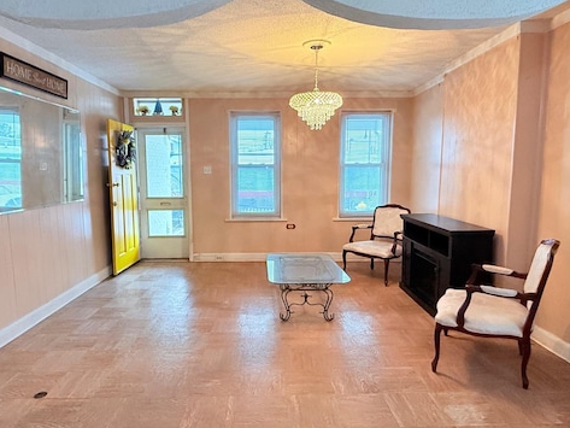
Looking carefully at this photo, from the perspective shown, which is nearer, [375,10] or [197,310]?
[375,10]

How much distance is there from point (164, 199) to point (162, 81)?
167 cm

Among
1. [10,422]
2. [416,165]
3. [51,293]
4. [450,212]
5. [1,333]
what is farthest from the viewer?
[416,165]

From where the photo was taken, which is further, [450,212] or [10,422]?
[450,212]

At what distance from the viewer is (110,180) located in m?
4.31

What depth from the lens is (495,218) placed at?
310cm

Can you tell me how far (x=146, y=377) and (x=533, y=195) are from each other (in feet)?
10.1

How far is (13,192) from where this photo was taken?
278cm

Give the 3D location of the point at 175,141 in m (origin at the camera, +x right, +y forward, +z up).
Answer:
(-1.56, 5.18, 1.03)

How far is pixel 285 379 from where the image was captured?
7.52 ft

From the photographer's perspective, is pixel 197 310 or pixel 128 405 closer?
pixel 128 405

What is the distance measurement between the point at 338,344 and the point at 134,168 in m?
3.68

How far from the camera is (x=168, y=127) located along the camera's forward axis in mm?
5096

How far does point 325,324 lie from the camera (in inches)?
122

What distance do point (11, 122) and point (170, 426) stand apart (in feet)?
8.16

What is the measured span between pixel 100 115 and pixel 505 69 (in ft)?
13.6

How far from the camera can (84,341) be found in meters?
2.76

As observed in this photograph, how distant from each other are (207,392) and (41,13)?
1.98 metres

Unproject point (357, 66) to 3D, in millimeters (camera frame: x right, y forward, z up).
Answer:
(754, 3884, 1542)

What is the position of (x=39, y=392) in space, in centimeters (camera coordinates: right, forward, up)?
(-145, 212, -105)

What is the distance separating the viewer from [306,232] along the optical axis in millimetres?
5266

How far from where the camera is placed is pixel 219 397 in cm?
210

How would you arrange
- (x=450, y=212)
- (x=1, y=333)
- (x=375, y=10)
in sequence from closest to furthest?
(x=375, y=10) → (x=1, y=333) → (x=450, y=212)
